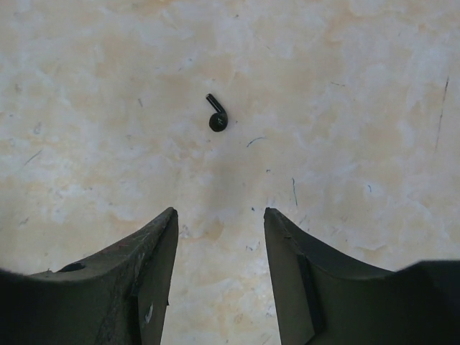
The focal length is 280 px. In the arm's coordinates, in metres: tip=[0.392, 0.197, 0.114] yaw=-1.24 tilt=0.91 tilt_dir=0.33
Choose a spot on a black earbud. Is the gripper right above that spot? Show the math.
Black earbud: pixel (217, 119)
Spot straight below the gripper: (223, 202)
Error right in the image: about -0.006 m
Error up in the image: about 0.070 m
Image right, in the arm's axes = (cos(yaw), sin(yaw)) = (cos(-1.24), sin(-1.24)) = (0.325, -0.946)
Image up, in the arm's axes = (-sin(yaw), cos(yaw)) = (0.946, 0.325)
Move = error right * image right + error up * image up = -0.006 * (0.325, -0.946) + 0.070 * (0.946, 0.325) = (0.064, 0.028) m
Goal = tip + move = (0.392, 0.197) + (0.064, 0.028) = (0.456, 0.225) m
Distance to move = sqrt(0.064^2 + 0.028^2) = 0.070 m
Lined up (within 0.02 m)? 0.070 >= 0.02, so no
